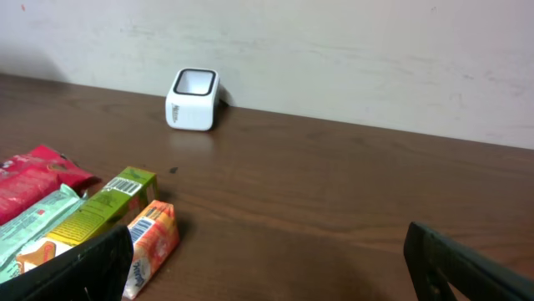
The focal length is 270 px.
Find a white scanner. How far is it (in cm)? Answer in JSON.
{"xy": [192, 100], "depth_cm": 48.5}
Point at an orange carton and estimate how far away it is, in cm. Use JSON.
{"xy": [153, 228], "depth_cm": 23.9}
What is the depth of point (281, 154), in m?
0.461
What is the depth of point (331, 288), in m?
0.258
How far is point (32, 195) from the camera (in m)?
0.295
